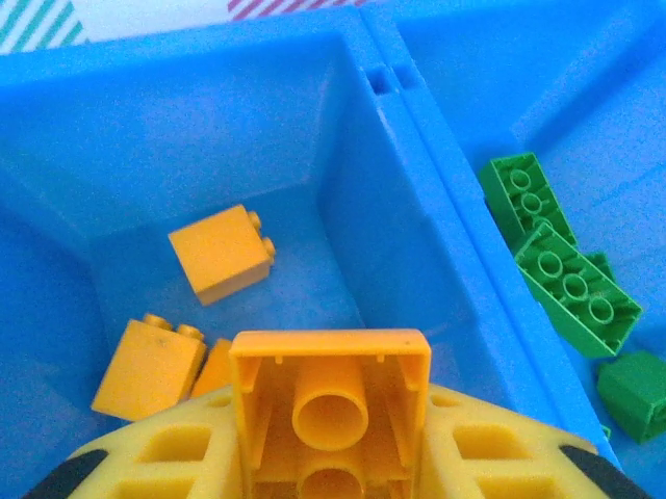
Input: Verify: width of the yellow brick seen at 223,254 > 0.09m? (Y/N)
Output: N
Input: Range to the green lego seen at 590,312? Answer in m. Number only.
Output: 0.196
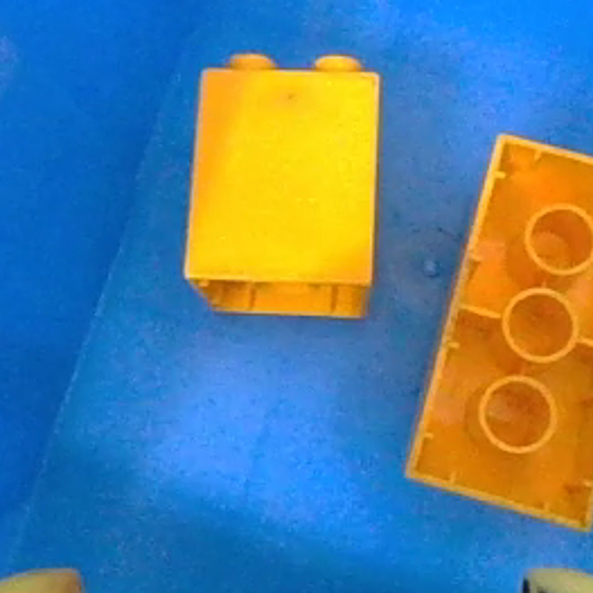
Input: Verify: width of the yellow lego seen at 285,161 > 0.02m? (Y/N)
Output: Y
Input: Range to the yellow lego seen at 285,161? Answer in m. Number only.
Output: 0.152
